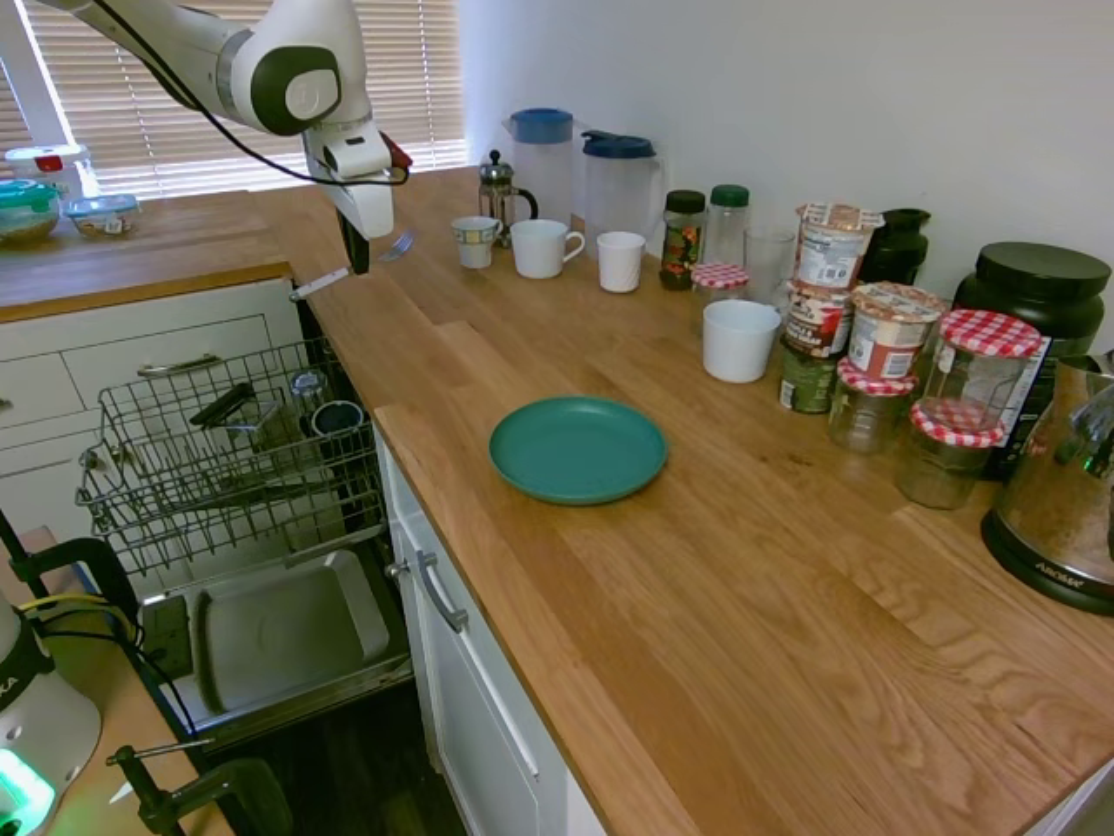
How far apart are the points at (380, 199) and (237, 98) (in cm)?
17.6
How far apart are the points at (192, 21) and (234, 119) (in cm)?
9.7
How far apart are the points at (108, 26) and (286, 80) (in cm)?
15.3
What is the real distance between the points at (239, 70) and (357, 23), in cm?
14.9
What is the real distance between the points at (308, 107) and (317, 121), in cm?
1.8
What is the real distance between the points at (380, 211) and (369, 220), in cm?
1.6
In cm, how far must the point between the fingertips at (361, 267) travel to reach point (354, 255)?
3.5
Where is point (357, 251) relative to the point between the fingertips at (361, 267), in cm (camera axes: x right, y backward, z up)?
0.6, 3.5, 1.3
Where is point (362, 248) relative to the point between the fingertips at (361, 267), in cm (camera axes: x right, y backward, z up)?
1.3, 3.5, 1.8
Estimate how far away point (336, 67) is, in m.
0.702
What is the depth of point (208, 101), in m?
0.691
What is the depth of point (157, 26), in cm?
65.0
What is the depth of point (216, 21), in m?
0.680
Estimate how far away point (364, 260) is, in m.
0.926
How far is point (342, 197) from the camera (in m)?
0.832
